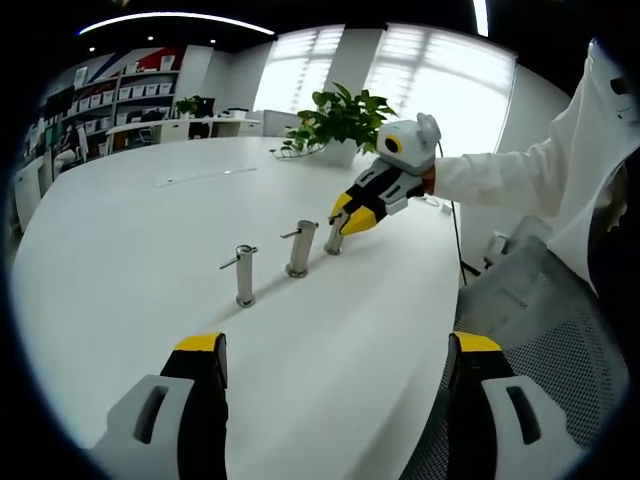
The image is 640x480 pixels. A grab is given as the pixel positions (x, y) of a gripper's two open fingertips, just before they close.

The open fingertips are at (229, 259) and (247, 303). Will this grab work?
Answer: Yes

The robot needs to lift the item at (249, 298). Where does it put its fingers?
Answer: [[230, 258], [267, 294]]

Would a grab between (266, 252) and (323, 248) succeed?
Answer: Yes

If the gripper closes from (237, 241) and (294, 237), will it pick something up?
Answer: No

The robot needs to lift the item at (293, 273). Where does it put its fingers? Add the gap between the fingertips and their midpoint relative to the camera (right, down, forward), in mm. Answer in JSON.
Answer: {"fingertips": [[267, 255], [320, 245]], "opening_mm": 67, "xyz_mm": [-42, 6, 228]}

